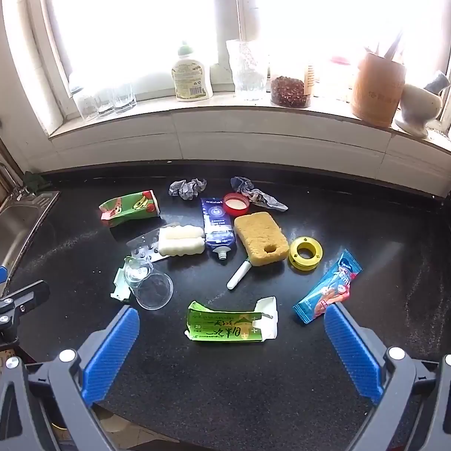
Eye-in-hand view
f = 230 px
Pulling the yellow tape spool to centre it in the picture: is the leading edge its left or right side? left
If the arms must not cross, with one working from the image's left and the other from its right, which object goes to the left arm, the yellow tape spool or the red lid? the red lid
If you subtract the horizontal image position of the red lid from that of the blue snack wrapper near (328, 293), measured from the left edge, is the result positive? yes
If this photo were mirrored top-to-bottom, would the blue snack wrapper near (328, 293) appear on the left or right of the blue toothpaste tube? right
